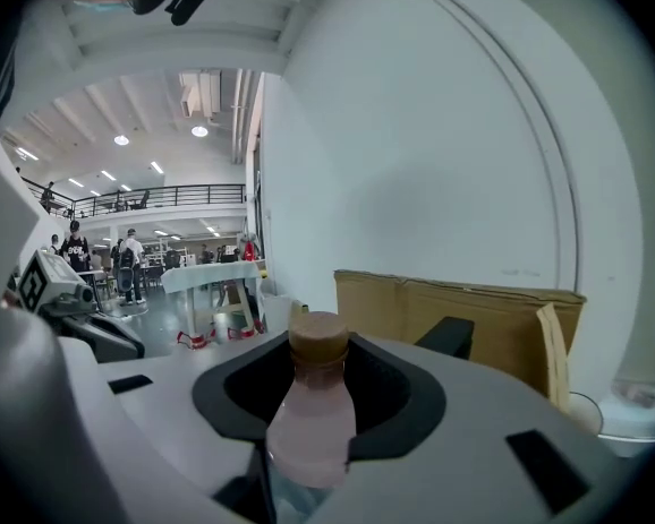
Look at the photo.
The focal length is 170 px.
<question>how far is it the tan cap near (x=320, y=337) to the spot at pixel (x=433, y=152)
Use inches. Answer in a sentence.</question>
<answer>The spot at pixel (x=433, y=152) lies at a distance from the tan cap near (x=320, y=337) of about 15 in.</answer>
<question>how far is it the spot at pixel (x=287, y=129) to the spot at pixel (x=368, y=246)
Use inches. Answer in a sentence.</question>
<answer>The spot at pixel (x=368, y=246) lies at a distance from the spot at pixel (x=287, y=129) of about 50 in.</answer>
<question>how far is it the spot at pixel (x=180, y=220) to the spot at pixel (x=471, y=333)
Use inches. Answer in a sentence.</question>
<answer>The spot at pixel (x=471, y=333) lies at a distance from the spot at pixel (x=180, y=220) of about 294 in.</answer>
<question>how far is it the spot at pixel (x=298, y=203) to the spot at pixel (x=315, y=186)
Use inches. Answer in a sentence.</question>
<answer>The spot at pixel (x=315, y=186) lies at a distance from the spot at pixel (x=298, y=203) of about 10 in.</answer>
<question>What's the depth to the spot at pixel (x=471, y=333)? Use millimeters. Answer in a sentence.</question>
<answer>The estimated depth of the spot at pixel (x=471, y=333) from the camera is 171 mm.</answer>
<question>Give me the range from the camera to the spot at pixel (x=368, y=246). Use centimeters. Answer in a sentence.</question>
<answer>The z-distance from the camera to the spot at pixel (x=368, y=246) is 48 cm.</answer>
